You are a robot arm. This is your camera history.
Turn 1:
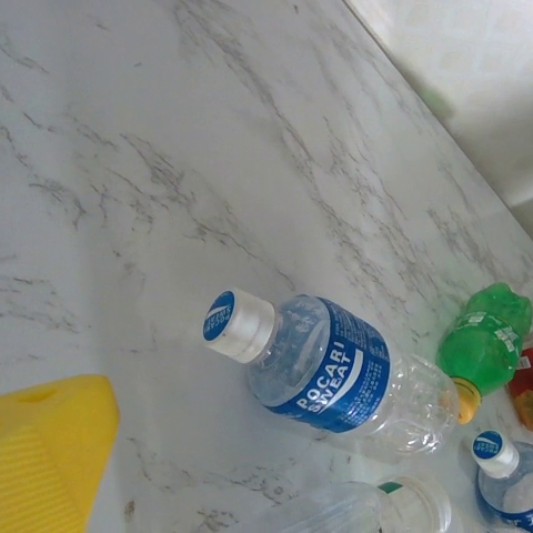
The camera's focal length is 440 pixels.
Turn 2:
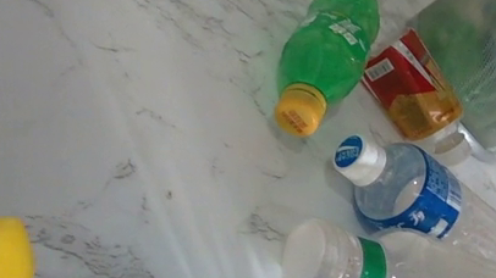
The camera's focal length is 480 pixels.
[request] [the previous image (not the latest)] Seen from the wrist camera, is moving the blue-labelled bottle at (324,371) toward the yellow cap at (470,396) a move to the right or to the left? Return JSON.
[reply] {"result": "right"}
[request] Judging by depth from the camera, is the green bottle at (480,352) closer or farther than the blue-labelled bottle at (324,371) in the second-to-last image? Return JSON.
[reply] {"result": "farther"}
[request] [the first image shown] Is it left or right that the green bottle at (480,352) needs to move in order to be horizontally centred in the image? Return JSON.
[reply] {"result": "left"}
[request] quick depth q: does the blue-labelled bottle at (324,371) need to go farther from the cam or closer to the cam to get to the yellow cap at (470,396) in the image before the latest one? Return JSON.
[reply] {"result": "farther"}
